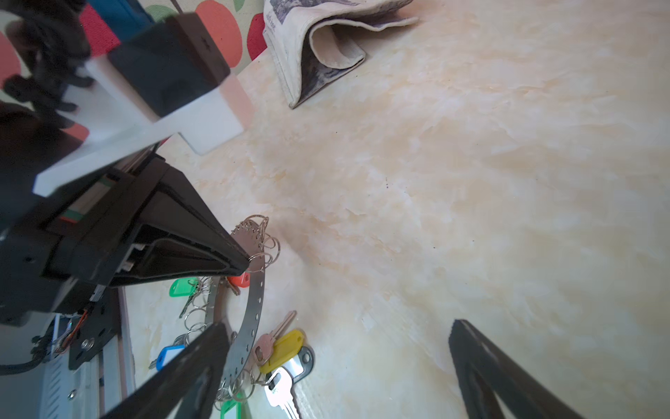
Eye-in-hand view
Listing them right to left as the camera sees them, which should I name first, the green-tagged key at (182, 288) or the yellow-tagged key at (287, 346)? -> the yellow-tagged key
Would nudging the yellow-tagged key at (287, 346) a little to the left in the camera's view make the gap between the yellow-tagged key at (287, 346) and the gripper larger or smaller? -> larger
